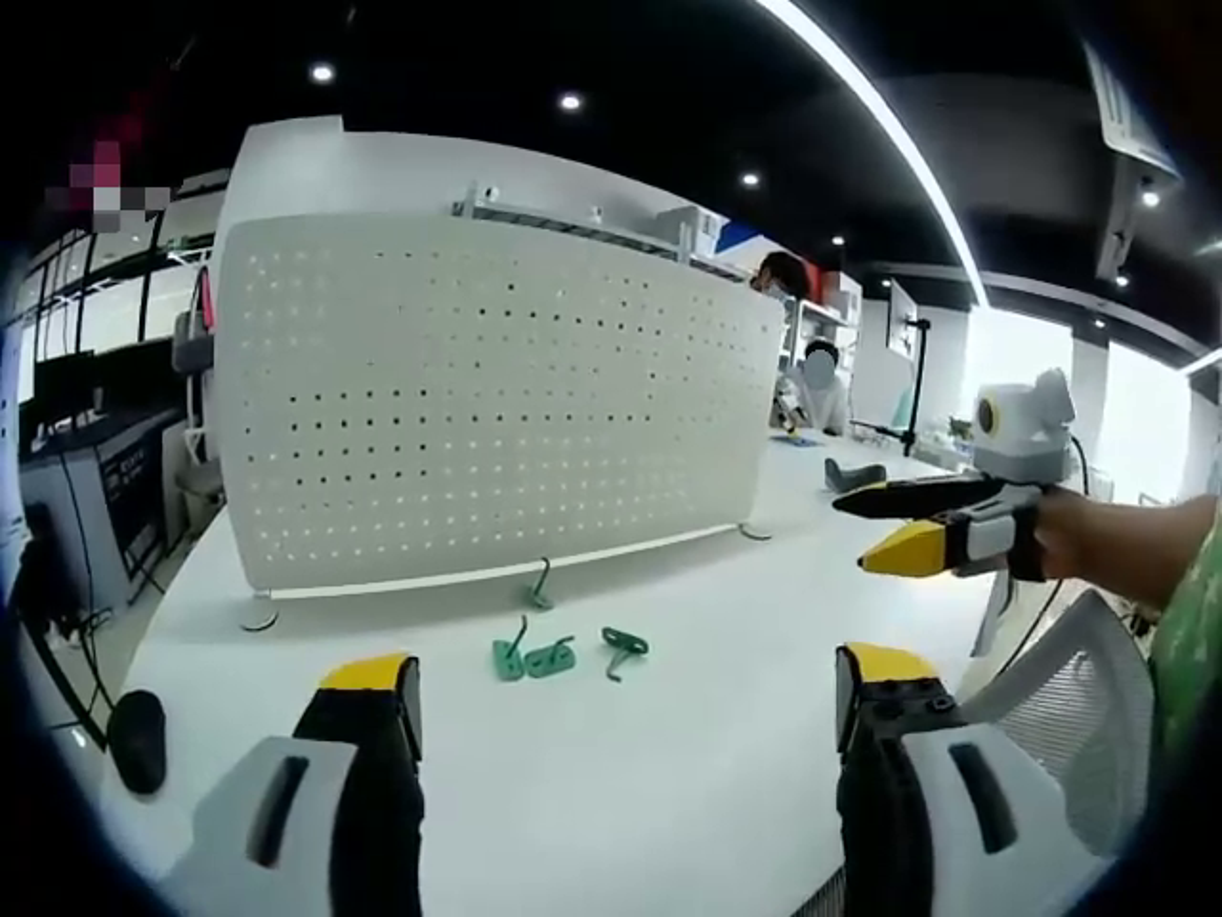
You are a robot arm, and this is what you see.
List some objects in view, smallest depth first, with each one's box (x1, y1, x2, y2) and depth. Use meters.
1. green hook: [493, 615, 527, 682], 0.296 m
2. green hook: [525, 636, 575, 678], 0.312 m
3. white pegboard: [216, 214, 783, 590], 0.326 m
4. green hook: [601, 627, 649, 682], 0.334 m

